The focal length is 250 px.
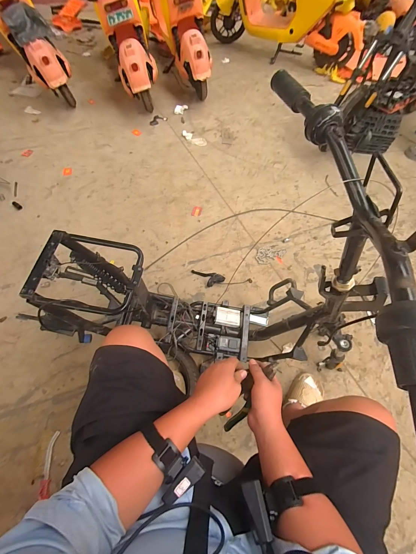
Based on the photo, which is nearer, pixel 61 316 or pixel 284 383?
pixel 61 316

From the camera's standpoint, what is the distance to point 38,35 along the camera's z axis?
1627mm

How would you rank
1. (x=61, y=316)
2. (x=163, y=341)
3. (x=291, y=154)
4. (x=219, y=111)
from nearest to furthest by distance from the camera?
(x=61, y=316) → (x=163, y=341) → (x=291, y=154) → (x=219, y=111)

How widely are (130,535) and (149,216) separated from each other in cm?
129.6

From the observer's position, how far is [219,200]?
4.816 feet

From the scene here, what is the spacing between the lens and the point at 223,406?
1.443 feet

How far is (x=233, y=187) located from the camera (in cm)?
151.8

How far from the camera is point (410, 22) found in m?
1.179

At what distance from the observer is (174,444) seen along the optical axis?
1.274 ft

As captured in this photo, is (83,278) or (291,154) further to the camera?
(291,154)

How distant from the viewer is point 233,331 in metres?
1.005

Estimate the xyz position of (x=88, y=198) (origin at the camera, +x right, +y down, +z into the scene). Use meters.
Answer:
(-0.716, -0.470, 1.471)

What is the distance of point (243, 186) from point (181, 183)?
1.258ft

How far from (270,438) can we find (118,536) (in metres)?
0.254

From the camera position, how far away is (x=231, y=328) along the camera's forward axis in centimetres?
100.5

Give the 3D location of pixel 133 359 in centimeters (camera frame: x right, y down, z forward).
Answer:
(-14.3, 15.9, 47.2)

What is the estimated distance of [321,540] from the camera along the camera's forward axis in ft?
1.044

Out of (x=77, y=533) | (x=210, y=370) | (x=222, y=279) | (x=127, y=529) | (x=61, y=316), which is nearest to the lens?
(x=77, y=533)

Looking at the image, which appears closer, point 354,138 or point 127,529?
point 127,529

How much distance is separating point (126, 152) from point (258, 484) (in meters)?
1.857

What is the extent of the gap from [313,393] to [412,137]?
6.720 ft

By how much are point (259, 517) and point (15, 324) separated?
3.721ft

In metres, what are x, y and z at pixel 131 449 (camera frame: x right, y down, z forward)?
(-0.116, 0.262, 0.374)
